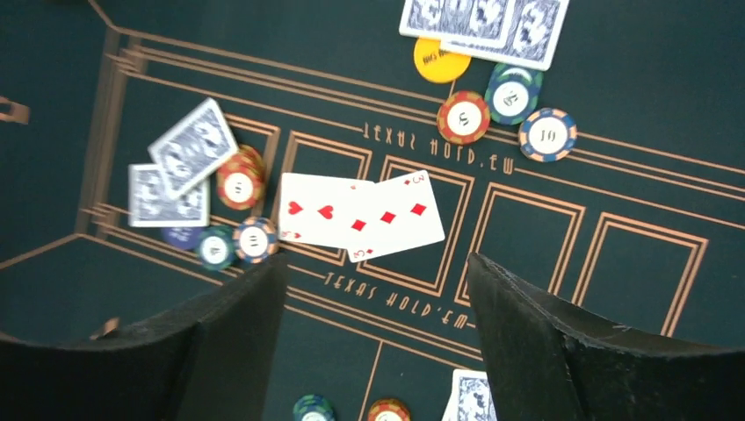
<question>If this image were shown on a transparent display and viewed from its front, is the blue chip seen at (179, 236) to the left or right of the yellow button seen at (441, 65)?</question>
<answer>left</answer>
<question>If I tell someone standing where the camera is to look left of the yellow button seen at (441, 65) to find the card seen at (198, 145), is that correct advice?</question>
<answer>yes</answer>
